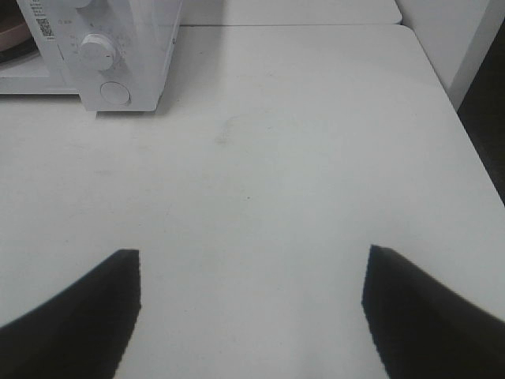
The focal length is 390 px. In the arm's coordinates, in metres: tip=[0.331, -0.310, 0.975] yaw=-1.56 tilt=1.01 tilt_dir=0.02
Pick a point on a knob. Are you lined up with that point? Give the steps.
Knob: at (97, 50)
Where the gripper would land if it went straight down: below the picture
Gap right in the picture ≈ -0.164 m
Gap up in the picture ≈ 0.321 m
Picture right, in the arm's axes = (cos(yaw), sin(yaw)) = (cos(-1.56), sin(-1.56)) = (0.011, -1.000)
Picture up, in the arm's axes = (-sin(yaw), cos(yaw)) = (1.000, 0.011)
Move = gap right × picture right + gap up × picture up = -0.164 × (0.011, -1.000) + 0.321 × (1.000, 0.011) = (0.319, 0.168) m
New position = tip + move = (0.331, -0.310) + (0.319, 0.168) = (0.650, -0.142) m
Length of the move = √(0.319² + 0.168²) = 0.361 m
Lined up (within 0.02 m)? 0.361 ≥ 0.02, so no
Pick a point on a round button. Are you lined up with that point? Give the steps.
Round button: at (114, 92)
Where the gripper would land if it went straight down: below the picture
Gap right in the picture ≈ -0.164 m
Gap up in the picture ≈ 0.331 m
Picture right, in the arm's axes = (cos(yaw), sin(yaw)) = (cos(-1.56), sin(-1.56)) = (0.011, -1.000)
Picture up, in the arm's axes = (-sin(yaw), cos(yaw)) = (1.000, 0.011)
Move = gap right × picture right + gap up × picture up = -0.164 × (0.011, -1.000) + 0.331 × (1.000, 0.011) = (0.329, 0.168) m
New position = tip + move = (0.331, -0.310) + (0.329, 0.168) = (0.660, -0.142) m
Length of the move = √(0.329² + 0.168²) = 0.369 m
Lined up (within 0.02 m)? 0.369 ≥ 0.02, so no
